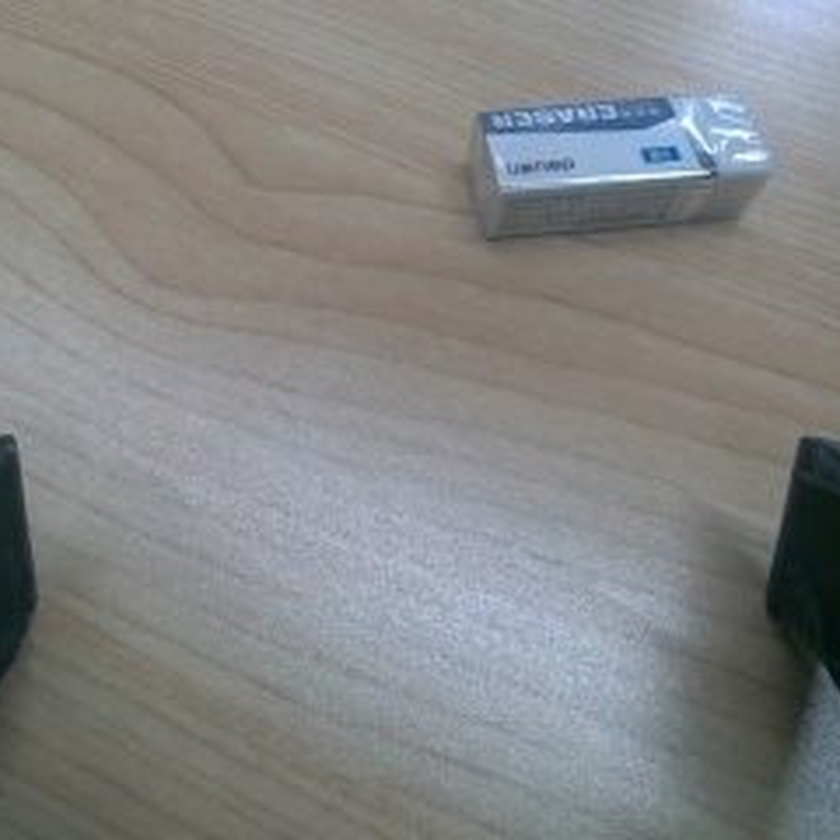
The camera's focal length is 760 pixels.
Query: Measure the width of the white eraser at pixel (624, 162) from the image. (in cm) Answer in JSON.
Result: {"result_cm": 1.9}
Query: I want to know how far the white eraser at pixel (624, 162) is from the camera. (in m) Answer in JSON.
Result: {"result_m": 0.114}
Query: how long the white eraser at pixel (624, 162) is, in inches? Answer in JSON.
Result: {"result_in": 1.8}
